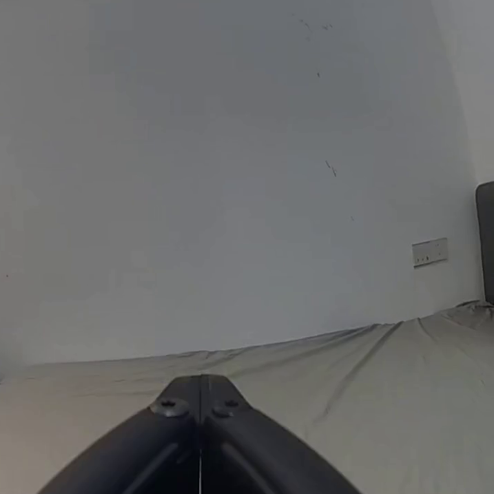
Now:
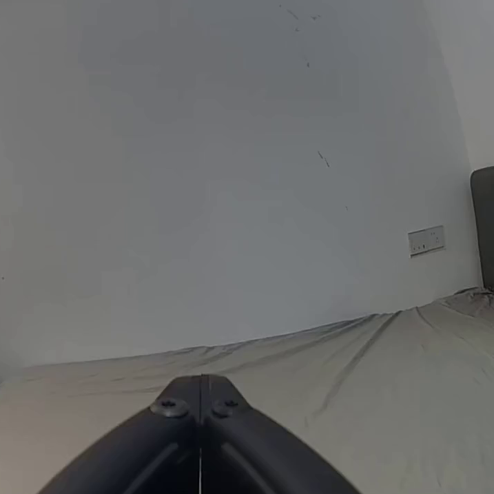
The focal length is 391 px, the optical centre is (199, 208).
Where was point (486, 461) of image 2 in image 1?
[484, 472]
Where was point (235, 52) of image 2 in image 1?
[246, 59]
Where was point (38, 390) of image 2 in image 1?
[39, 389]
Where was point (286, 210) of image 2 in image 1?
[293, 218]
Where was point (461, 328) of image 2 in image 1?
[462, 340]
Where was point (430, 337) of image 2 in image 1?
[431, 348]
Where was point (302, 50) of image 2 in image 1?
[313, 59]
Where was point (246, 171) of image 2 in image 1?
[254, 178]
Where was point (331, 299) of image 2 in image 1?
[333, 308]
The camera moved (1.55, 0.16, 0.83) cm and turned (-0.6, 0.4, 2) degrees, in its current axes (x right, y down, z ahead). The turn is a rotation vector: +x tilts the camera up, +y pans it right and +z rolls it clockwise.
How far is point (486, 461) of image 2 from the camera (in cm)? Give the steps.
In image 1: (484, 472)
Lens distortion: too large to triangulate
Estimated depth ~ 46.4 cm
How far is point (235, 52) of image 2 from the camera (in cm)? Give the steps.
In image 1: (246, 59)
Lens distortion: too large to triangulate
Estimated depth ~ 148.6 cm
